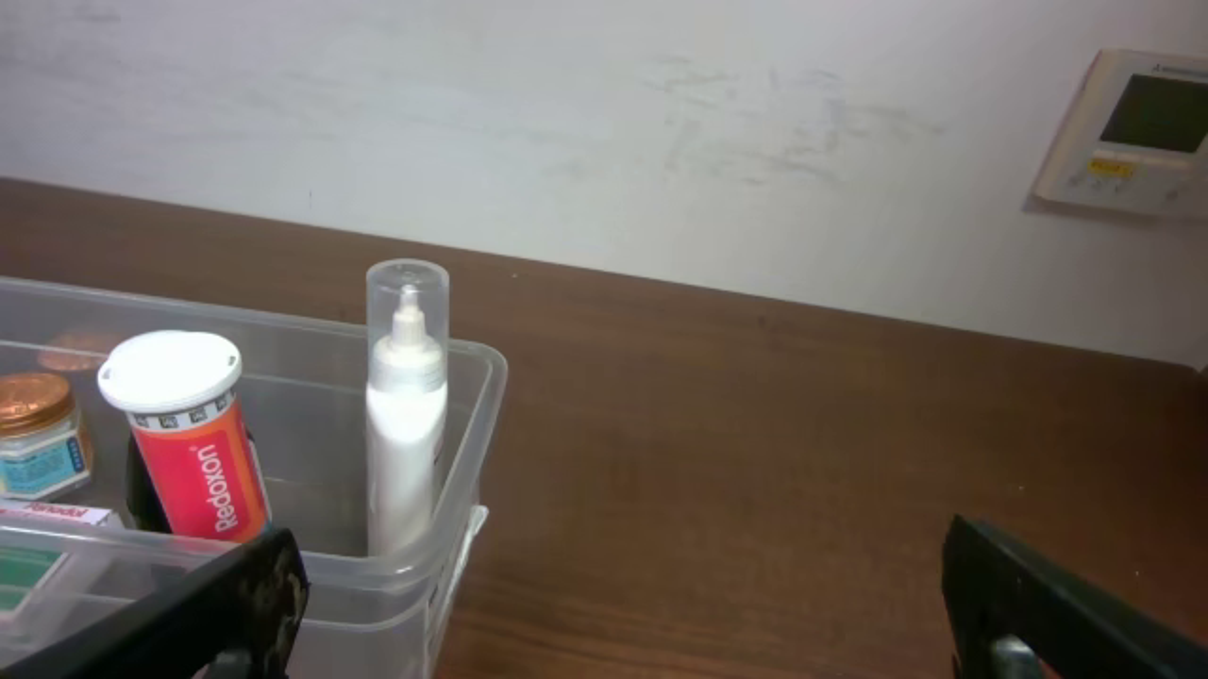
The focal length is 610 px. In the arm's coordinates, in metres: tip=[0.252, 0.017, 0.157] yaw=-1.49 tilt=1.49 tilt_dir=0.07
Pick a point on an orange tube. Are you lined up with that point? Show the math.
Orange tube: pixel (191, 474)
Where the gripper would land, going straight down: below the picture
Error right in the picture ≈ -0.115 m
Error up in the picture ≈ 0.075 m
Picture right, in the arm's axes = (cos(yaw), sin(yaw)) = (cos(-1.49), sin(-1.49)) = (0.081, -0.997)
Picture up, in the arm's axes = (-sin(yaw), cos(yaw)) = (0.997, 0.081)
Move = error right × picture right + error up × picture up = -0.115 × (0.081, -0.997) + 0.075 × (0.997, 0.081) = (0.065, 0.121) m
Target = tip + move = (0.252, 0.017) + (0.065, 0.121) = (0.317, 0.138) m
Length of the move = √(0.065² + 0.121²) = 0.137 m
Lined up (within 0.02 m)? 0.137 ≥ 0.02, so no
